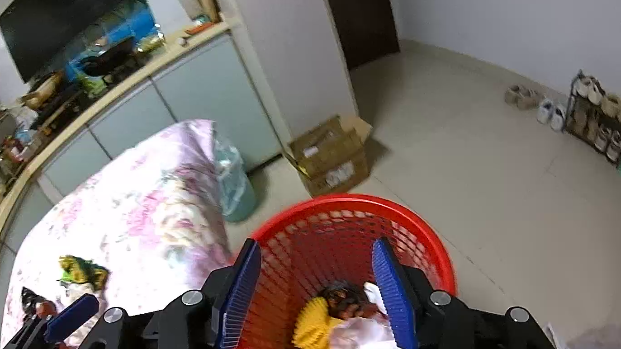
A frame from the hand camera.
The cardboard box located at column 328, row 157 is where the red basket located at column 318, row 242 needs to go. Does it have to move closer to the camera or farther from the camera? Answer in JSON. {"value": "farther"}
In the image, is the cardboard box located at column 328, row 157 up or down from the red basket located at column 318, row 242? Answer in JSON. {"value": "up"}
Is the cardboard box located at column 328, row 157 slimmer than 60 cm? Answer in JSON. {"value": true}
